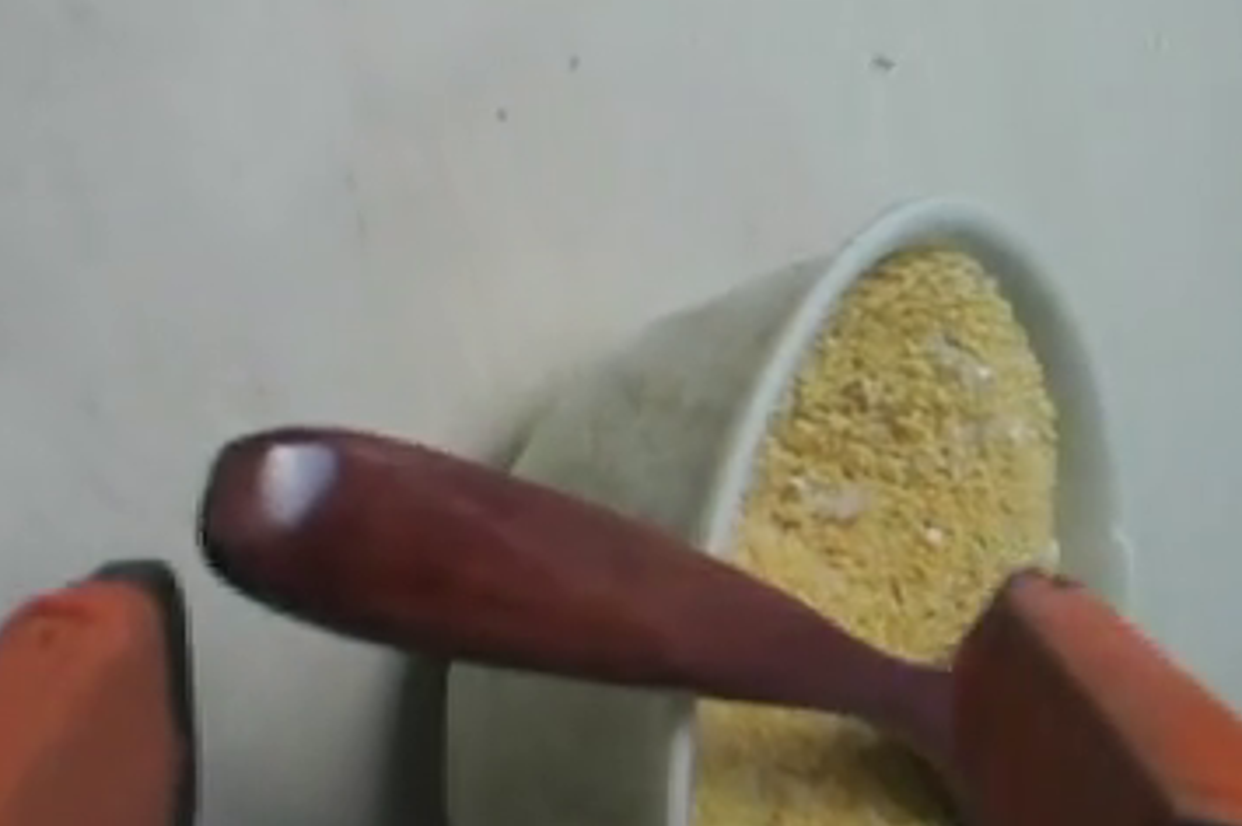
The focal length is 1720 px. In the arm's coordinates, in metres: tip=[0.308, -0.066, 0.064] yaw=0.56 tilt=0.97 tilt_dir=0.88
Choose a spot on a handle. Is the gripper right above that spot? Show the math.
Handle: pixel (400, 544)
Going straight down, the gripper lands at: (454, 648)
Gap right in the image ≈ -0.005 m
Gap up in the image ≈ 0.009 m
Image right, in the arm's axes = (cos(yaw), sin(yaw)) = (cos(0.56), sin(0.56)) = (0.847, 0.531)
Image up, in the arm's axes = (-sin(yaw), cos(yaw)) = (-0.531, 0.847)
Move = gap right × image right + gap up × image up = -0.005 × (0.847, 0.531) + 0.009 × (-0.531, 0.847) = (-0.009, 0.005) m
Goal = tip + move = (0.308, -0.066) + (-0.009, 0.005) = (0.299, -0.061) m
Length of the move = √((-0.009)² + 0.005²) = 0.010 m
Lined up (within 0.02 m)? 0.010 < 0.02, so yes
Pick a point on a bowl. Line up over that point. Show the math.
Bowl: pixel (565, 771)
Going straight down, the gripper lands at: (454, 648)
Gap right in the image ≈ 0.038 m
Gap up in the image ≈ -0.026 m
Image right, in the arm's axes = (cos(yaw), sin(yaw)) = (cos(0.56), sin(0.56)) = (0.847, 0.531)
Image up, in the arm's axes = (-sin(yaw), cos(yaw)) = (-0.531, 0.847)
Move = gap right × image right + gap up × image up = 0.038 × (0.847, 0.531) + (-0.026) × (-0.531, 0.847) = (0.046, -0.002) m
Goal = tip + move = (0.308, -0.066) + (0.046, -0.002) = (0.354, -0.068) m
Length of the move = √(0.046² + (-0.002)²) = 0.046 m
Lined up to begin with (within 0.02 m)? 0.046 ≥ 0.02, so no
